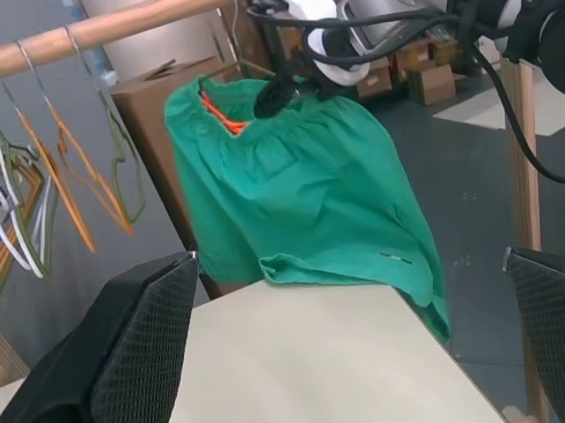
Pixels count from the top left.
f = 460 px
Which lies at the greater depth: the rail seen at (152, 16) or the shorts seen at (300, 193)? The shorts
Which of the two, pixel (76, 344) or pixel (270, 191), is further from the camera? Pixel (270, 191)
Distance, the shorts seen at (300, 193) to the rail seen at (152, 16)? 21.9 centimetres
